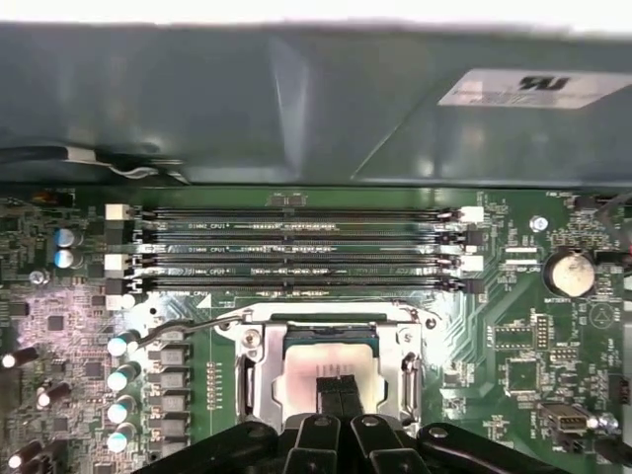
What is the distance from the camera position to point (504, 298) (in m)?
0.183

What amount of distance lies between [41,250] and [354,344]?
14.4 cm

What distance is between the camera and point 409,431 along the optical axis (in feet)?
0.573

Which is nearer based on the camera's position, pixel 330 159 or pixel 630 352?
pixel 330 159

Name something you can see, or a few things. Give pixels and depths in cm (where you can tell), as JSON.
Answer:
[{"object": "cpu cover", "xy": [259, 370], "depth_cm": 17.1}, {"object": "thin wire locking lever", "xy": [184, 326]}]

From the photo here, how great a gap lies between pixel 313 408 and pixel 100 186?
13.6cm

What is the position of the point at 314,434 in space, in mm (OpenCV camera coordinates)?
(0, 50, 102)

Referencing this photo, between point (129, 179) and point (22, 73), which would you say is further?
point (129, 179)

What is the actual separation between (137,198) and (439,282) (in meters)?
0.142

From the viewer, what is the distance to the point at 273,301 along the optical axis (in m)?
0.177

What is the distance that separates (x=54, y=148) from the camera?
124 mm

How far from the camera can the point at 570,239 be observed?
0.608 ft

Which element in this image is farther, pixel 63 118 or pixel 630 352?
pixel 630 352

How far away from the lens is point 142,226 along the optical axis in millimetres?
168

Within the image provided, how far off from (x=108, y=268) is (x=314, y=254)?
0.085 metres

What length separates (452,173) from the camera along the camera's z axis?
15.4cm

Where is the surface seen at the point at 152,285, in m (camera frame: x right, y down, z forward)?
(-0.071, 0.020, 0.172)

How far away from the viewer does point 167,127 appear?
0.105m
